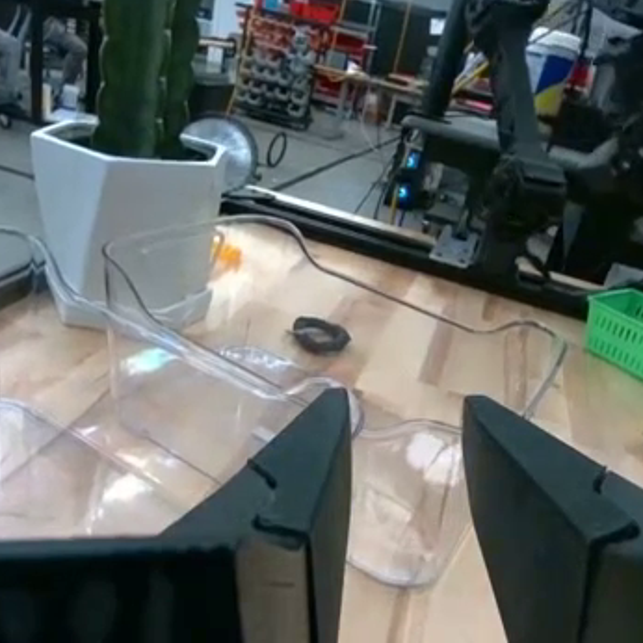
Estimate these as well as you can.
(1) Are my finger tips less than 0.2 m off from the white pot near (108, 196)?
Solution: No
